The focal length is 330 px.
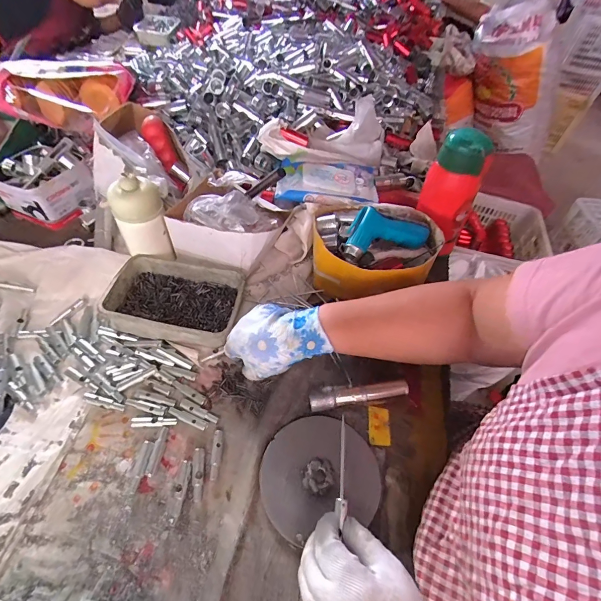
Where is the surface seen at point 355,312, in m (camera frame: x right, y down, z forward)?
(0.061, 0.014, 0.370)

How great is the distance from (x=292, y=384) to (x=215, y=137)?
20.05 inches

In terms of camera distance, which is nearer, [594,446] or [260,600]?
[594,446]

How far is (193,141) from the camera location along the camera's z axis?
2.086 ft

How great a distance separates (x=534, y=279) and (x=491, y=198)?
1.264 meters

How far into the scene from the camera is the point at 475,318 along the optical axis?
35.5cm

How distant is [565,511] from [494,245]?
4.312 ft

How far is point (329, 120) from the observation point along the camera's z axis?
2.397 feet

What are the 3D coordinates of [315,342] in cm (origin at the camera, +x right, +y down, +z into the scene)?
(1.6, 4.6, 36.5)

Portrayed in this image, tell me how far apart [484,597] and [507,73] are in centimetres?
282.2

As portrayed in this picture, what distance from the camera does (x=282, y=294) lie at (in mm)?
520

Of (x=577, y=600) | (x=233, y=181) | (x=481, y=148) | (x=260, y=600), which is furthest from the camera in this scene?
(x=233, y=181)

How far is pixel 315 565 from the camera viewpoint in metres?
0.267

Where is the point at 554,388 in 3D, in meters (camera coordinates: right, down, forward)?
(0.182, 0.063, 0.240)

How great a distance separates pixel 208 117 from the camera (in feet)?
2.245

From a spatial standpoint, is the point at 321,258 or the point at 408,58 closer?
the point at 321,258

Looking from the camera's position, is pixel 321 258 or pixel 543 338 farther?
pixel 321 258

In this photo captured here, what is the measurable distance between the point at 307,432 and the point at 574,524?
0.816ft

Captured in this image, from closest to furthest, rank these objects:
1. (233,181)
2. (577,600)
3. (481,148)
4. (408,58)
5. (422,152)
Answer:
(577,600)
(481,148)
(233,181)
(422,152)
(408,58)

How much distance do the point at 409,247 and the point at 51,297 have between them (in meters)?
0.539

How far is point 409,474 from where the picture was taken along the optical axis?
0.368 meters

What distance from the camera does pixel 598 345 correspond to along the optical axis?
0.222 m

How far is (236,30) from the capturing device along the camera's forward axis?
1084 mm
